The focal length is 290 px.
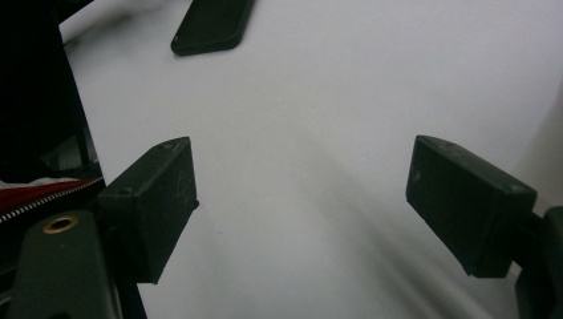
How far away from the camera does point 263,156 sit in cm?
19.1

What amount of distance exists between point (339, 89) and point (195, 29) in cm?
18.1

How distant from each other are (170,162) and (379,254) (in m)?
0.106

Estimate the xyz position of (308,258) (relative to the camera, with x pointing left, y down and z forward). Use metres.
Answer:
(-0.014, 0.051, 0.147)

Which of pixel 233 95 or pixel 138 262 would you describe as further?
pixel 233 95

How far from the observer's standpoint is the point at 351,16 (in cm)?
24.2

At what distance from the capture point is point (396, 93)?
0.607 feet

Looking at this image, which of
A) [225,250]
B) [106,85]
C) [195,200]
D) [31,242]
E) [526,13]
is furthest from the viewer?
[106,85]

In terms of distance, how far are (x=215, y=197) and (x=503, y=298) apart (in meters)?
0.152

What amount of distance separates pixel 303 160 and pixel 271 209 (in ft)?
0.120

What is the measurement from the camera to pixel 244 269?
154 mm

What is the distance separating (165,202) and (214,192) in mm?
109

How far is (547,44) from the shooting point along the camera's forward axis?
6.72 inches

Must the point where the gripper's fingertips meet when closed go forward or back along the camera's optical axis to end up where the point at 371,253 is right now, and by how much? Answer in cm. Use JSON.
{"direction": "forward", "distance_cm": 2.7}

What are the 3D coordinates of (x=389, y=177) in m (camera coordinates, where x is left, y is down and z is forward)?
(-0.059, 0.010, 0.157)

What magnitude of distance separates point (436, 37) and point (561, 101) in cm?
8.4

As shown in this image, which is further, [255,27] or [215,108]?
[255,27]

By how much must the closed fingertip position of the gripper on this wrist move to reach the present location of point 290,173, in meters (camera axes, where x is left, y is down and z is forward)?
(0.003, 0.002, 0.065)

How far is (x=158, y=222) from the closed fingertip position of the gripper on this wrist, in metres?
0.056

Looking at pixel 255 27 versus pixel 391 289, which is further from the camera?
pixel 255 27

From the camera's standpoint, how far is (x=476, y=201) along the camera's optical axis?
0.074m

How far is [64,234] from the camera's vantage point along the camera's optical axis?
0.062m

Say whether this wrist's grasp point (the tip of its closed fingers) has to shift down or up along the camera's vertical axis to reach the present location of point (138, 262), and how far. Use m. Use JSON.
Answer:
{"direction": "down", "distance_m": 0.019}

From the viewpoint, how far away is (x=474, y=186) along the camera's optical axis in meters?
0.074

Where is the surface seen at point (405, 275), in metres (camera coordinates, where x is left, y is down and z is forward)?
(-0.056, 0.053, 0.130)

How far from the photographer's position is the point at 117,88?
29.6 cm

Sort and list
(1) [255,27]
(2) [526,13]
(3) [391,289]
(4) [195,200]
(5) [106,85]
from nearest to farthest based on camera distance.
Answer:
(4) [195,200], (3) [391,289], (2) [526,13], (1) [255,27], (5) [106,85]
